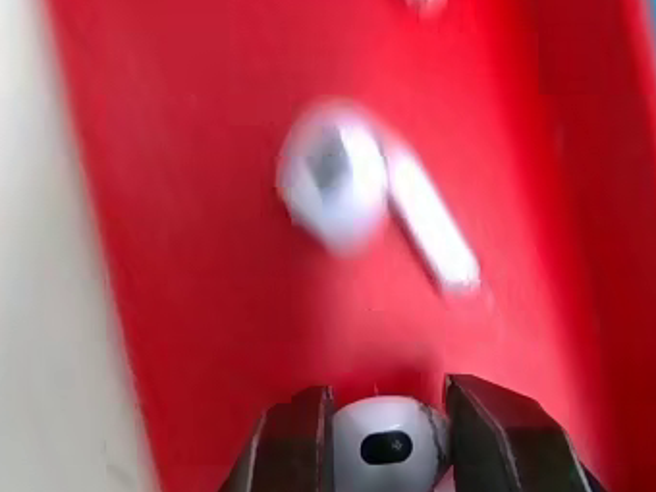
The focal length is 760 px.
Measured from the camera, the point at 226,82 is 12 centimeters away.
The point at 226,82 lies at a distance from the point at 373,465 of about 6 centimeters.
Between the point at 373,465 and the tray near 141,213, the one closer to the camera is the point at 373,465.
